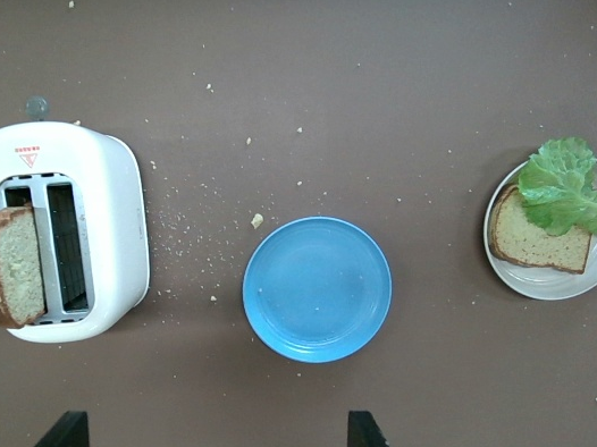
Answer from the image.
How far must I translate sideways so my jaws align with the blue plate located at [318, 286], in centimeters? Right by 10.5 centimeters
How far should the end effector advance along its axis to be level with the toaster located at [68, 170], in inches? About 10.5 inches
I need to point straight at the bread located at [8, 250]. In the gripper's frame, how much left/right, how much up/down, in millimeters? Left by 201 millimeters / up by 46 millimeters
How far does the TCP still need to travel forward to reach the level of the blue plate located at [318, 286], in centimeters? About 43.6 centimeters
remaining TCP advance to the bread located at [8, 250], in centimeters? About 22.5 centimeters
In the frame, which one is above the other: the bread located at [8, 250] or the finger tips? The bread located at [8, 250]
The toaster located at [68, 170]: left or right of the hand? Left
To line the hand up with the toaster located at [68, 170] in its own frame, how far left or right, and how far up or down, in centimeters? Left by 16.2 centimeters / up by 12.0 centimeters
